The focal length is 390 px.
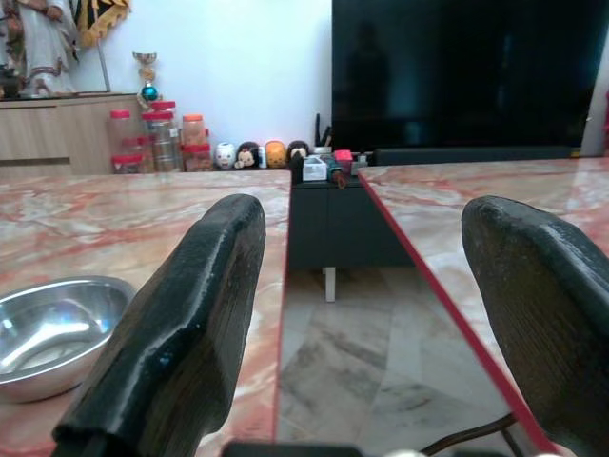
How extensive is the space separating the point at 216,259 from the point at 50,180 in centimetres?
100.3

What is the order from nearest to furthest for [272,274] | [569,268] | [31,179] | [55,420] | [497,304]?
[569,268] < [497,304] < [55,420] < [272,274] < [31,179]

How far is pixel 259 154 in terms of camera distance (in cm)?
171.5

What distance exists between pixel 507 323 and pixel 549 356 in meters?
0.014

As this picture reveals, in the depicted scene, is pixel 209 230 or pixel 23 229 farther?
pixel 23 229

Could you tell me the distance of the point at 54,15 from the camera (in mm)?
1430

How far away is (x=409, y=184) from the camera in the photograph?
2.469ft

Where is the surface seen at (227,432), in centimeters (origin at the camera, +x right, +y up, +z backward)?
(-4.4, -12.8, -22.9)

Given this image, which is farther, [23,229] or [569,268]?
[23,229]

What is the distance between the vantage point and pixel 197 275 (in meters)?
0.061

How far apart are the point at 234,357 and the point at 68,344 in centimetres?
27.7

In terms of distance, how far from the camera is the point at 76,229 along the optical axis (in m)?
0.566

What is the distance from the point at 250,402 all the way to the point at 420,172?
0.692 metres

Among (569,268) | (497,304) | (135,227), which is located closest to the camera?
(569,268)

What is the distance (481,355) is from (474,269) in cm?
25.1

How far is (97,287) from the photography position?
0.306 m

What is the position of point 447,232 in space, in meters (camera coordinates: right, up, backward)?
(0.195, -0.015, -0.502)

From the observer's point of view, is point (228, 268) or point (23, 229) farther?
point (23, 229)

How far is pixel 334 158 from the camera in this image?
61.38 inches

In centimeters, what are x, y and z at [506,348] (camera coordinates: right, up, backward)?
(4.4, -2.7, -8.0)

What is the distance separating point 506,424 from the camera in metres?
0.884

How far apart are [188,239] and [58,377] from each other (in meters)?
0.237

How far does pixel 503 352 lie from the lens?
83mm
